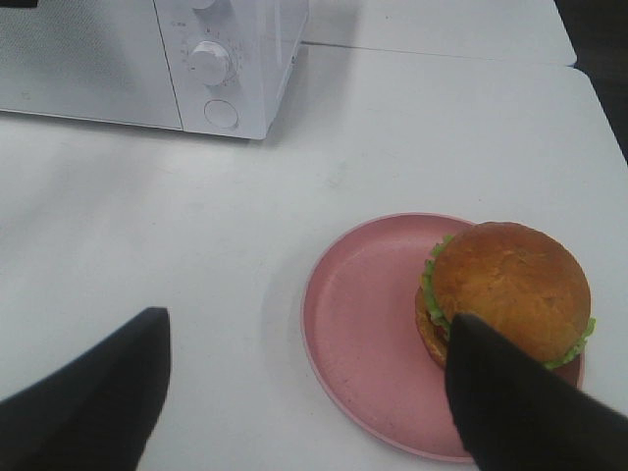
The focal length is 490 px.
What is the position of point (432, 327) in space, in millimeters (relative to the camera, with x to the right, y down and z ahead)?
(87, 81, 363)

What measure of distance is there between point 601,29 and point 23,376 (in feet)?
8.70

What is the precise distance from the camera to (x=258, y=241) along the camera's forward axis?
1.502 feet

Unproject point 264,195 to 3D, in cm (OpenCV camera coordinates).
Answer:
(-5.1, -2.2, 49.9)

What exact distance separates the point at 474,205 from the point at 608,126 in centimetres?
22.7

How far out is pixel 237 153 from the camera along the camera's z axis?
0.54 meters

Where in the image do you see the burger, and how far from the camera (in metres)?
(510,289), 0.314 metres

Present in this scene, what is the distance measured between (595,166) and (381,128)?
0.23 m

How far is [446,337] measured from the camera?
1.165 feet

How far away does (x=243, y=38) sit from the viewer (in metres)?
0.45

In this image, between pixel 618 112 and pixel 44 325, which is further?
pixel 618 112

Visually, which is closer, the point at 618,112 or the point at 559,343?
the point at 559,343

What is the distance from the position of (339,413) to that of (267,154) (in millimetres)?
290

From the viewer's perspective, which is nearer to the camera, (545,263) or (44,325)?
(545,263)

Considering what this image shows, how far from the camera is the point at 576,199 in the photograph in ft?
1.64

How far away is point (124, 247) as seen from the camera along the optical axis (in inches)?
17.76

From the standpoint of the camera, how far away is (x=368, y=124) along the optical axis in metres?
0.58

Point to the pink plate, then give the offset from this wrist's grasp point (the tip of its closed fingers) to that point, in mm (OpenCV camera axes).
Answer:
(363,324), offset (39, 55, 276)

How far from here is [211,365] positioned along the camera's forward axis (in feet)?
1.24
